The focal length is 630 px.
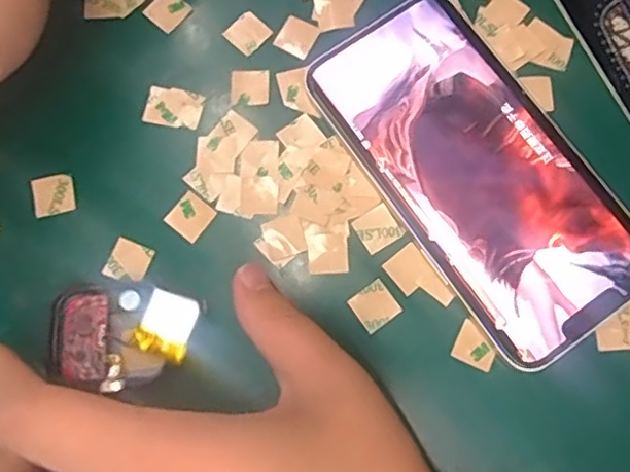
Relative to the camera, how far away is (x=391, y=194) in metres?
0.24

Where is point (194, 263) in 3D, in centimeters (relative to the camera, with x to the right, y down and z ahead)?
(-4.5, 1.0, 24.4)

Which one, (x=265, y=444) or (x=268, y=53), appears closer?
(x=265, y=444)

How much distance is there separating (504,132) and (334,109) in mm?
67

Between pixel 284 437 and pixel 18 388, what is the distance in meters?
0.08

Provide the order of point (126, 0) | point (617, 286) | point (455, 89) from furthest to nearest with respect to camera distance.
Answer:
point (126, 0), point (455, 89), point (617, 286)

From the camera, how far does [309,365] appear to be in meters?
0.20

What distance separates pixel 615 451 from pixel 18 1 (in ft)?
0.82

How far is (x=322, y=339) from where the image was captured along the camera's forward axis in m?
0.21

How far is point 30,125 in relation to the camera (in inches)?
10.55

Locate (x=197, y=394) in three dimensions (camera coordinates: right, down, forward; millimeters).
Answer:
(-40, 55, 226)

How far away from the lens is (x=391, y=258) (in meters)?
0.24

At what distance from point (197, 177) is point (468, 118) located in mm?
108

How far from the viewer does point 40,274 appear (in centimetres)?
25.2

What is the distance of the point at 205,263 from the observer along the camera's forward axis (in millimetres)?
245

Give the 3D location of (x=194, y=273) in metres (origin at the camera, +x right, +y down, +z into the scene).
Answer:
(-0.045, 0.014, 0.243)

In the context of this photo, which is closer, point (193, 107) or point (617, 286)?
point (617, 286)

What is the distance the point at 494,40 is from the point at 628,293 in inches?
4.50

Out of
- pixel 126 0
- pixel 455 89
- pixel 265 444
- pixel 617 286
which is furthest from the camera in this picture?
pixel 126 0

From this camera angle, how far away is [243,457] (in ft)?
0.58

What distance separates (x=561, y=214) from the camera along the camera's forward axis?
0.749ft

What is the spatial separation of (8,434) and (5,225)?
10.1 centimetres

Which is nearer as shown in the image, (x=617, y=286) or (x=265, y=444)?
(x=265, y=444)
